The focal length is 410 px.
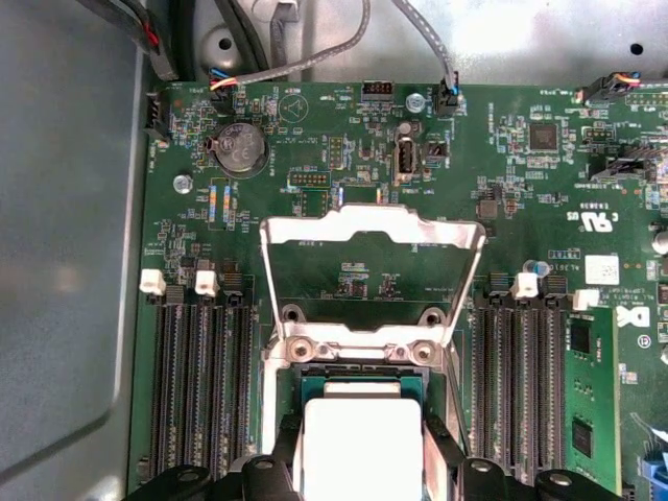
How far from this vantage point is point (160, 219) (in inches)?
6.66

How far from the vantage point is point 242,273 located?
16.6cm

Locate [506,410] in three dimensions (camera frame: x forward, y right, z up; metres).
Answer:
(0.156, 0.066, -0.059)

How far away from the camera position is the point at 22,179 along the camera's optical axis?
110 millimetres

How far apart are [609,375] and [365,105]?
13.1 centimetres

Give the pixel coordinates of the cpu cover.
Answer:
[366, 222]

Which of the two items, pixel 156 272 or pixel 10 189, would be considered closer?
pixel 10 189

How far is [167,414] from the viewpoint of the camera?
0.161 metres

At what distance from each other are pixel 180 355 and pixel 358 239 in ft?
0.276

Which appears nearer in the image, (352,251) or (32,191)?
(32,191)

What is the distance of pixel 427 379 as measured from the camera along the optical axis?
0.157 metres

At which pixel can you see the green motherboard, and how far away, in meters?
(344, 136), 0.169 meters

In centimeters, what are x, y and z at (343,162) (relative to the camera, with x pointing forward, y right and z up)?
(16.9, 0.4, 3.8)

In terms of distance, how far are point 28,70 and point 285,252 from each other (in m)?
0.097

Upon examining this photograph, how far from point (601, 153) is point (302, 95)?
0.408 ft

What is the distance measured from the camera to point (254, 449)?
16.0 centimetres

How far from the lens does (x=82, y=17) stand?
5.23 inches

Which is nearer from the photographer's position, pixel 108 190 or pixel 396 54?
pixel 108 190

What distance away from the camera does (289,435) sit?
0.135m
